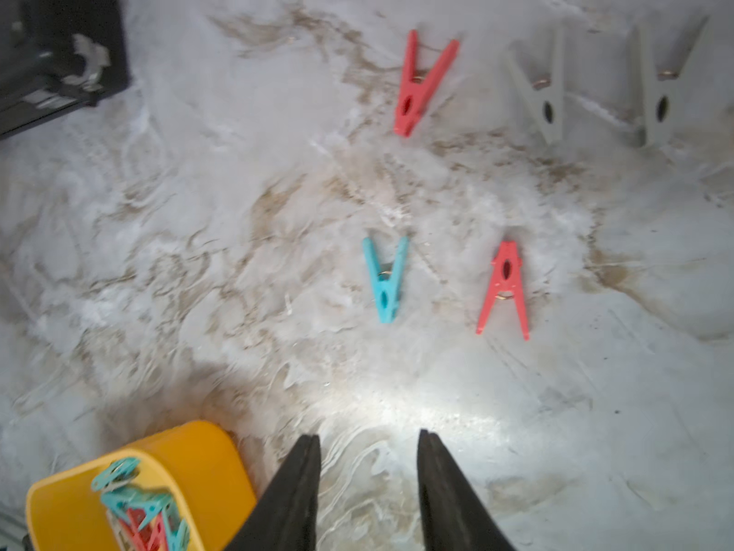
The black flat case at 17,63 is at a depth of 24.0 cm.
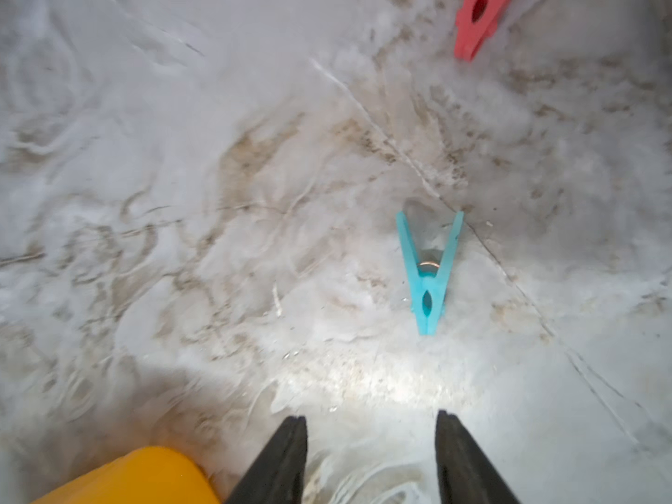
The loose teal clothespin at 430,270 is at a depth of 14.7 cm.
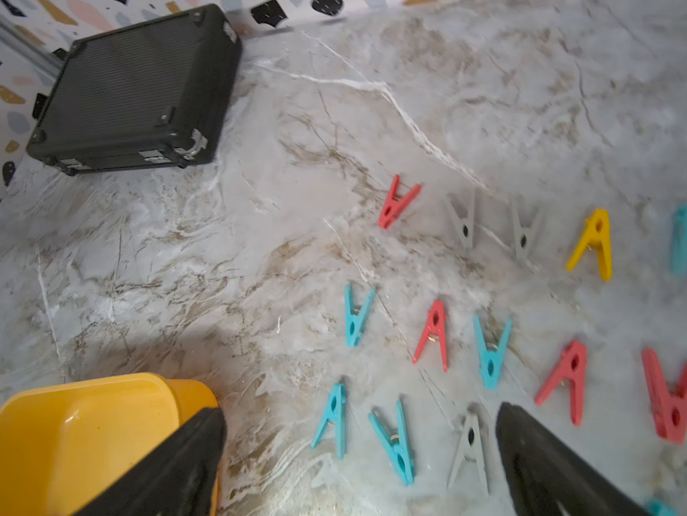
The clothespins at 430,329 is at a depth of 25.0 cm.
